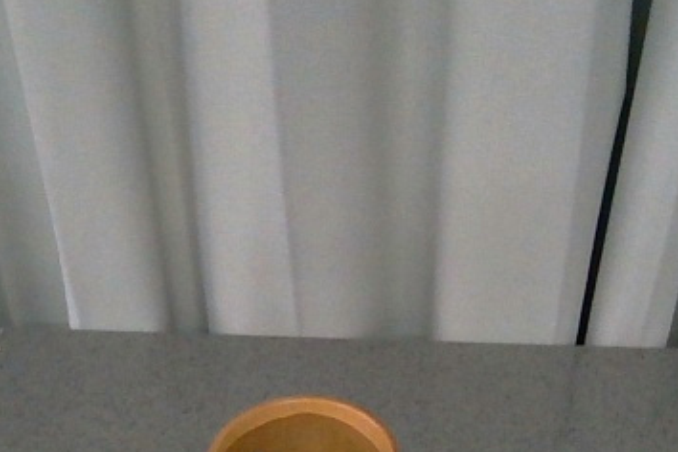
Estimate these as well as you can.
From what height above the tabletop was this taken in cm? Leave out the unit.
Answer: 34.6
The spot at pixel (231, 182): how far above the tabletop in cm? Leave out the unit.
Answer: 13.9
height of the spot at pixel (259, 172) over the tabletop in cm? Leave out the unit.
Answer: 15.0
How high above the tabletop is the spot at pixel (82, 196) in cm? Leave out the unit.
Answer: 12.6
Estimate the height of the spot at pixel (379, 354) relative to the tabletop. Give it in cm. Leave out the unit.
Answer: 0.0
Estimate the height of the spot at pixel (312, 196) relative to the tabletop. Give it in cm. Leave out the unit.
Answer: 12.9
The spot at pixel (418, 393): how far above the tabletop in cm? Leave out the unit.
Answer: 0.0
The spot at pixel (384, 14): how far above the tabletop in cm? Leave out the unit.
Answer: 25.6
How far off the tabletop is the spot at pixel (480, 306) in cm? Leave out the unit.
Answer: 3.2
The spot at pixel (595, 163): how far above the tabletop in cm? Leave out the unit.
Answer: 15.5
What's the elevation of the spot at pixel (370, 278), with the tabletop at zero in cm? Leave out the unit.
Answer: 4.9
